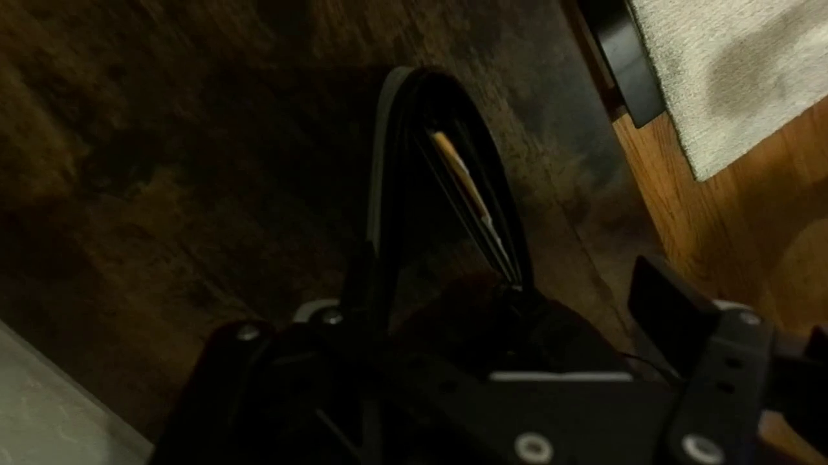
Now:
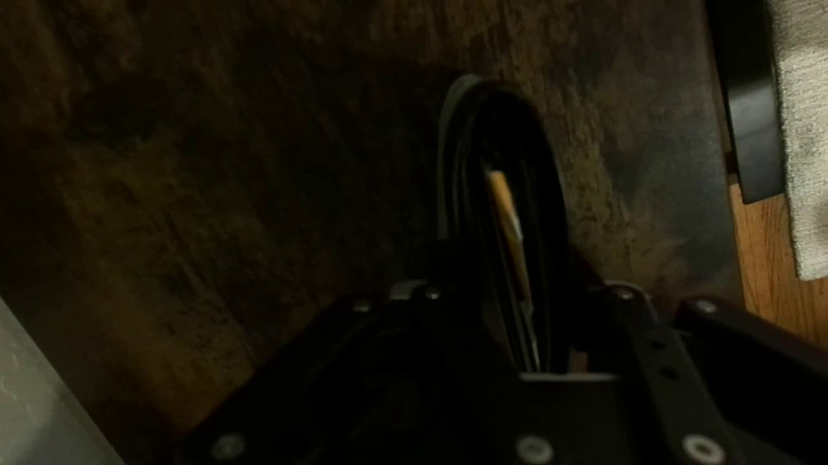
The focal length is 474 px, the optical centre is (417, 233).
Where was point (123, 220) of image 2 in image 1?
[143, 255]
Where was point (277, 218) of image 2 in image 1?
[273, 219]
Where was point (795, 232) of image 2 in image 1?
[684, 142]
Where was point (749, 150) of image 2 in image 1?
[628, 81]
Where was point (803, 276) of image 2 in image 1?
[700, 178]
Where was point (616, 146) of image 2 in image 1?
[518, 98]
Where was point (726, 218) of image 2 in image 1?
[611, 132]
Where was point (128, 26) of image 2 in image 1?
[112, 92]
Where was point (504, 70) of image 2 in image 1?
[423, 59]
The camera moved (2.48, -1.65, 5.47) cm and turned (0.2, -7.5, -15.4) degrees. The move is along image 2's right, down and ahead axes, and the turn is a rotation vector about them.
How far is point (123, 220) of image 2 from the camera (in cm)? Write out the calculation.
In image 1: (143, 255)
Lens distortion: small
Corrected for the turn = (143, 255) rotated by (-0.2, 7.5, 15.4) degrees = (223, 194)
Parallax in x = 223 - 123 = 100 px
Pixels from centre = 223 - 417 = -194 px
Depth = (focal length * move right - pixels from centre * move ahead) / parallax = (474 * 2.48 - (-194) * 5.47) / 100 = (1175.52 - (-1061.18)) / 100 = 2236.7 / 100 = 22.4 cm
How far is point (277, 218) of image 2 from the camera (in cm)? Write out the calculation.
In image 1: (273, 219)
Lens distortion: small
Corrected for the turn = (273, 219) rotated by (-0.2, 7.5, 15.4) degrees = (346, 193)
Parallax in x = 346 - 277 = 69 px
Pixels from centre = 346 - 417 = -71 px
Depth = (focal length * move right - pixels from centre * move ahead) / parallax = (474 * 2.48 - (-71) * 5.47) / 69 = (1175.52 - (-388.37)) / 69 = 1563.89 / 69 = 22.7 cm
